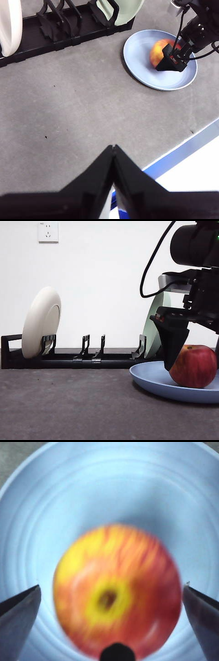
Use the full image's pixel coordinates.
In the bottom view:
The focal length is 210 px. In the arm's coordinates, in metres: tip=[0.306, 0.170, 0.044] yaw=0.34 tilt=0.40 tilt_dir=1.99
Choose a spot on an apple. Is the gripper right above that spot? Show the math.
Apple: pixel (117, 589)
Where the gripper would land: (114, 590)
Error right in the picture: about 0.002 m
Error up in the picture: about 0.005 m
Picture right, in the arm's axes = (cos(yaw), sin(yaw)) = (cos(0.34), sin(0.34)) = (0.943, 0.333)
Picture up, in the arm's axes = (-sin(yaw), cos(yaw)) = (-0.333, 0.943)
Move = error right * picture right + error up * picture up = 0.002 * (0.943, 0.333) + 0.005 * (-0.333, 0.943) = (0.000, 0.005) m
Target = tip + move = (0.306, 0.170) + (0.000, 0.005) = (0.306, 0.175) m
Distance to move = sqrt(0.000^2 + 0.005^2) = 0.005 m
Lined up (within 0.02 m)? 0.005 < 0.02, so yes
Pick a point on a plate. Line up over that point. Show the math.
Plate: pixel (115, 483)
Where the gripper would land: (114, 590)
Error right in the picture: about -0.001 m
Error up in the picture: about 0.080 m
Picture right, in the arm's axes = (cos(yaw), sin(yaw)) = (cos(0.34), sin(0.34)) = (0.943, 0.333)
Picture up, in the arm's axes = (-sin(yaw), cos(yaw)) = (-0.333, 0.943)
Move = error right * picture right + error up * picture up = -0.001 * (0.943, 0.333) + 0.080 * (-0.333, 0.943) = (-0.028, 0.075) m
Target = tip + move = (0.306, 0.170) + (-0.028, 0.075) = (0.278, 0.245) m
Distance to move = sqrt((-0.028)^2 + 0.075^2) = 0.080 m
Lined up before the move (within 0.02 m)? 0.080 >= 0.02, so no
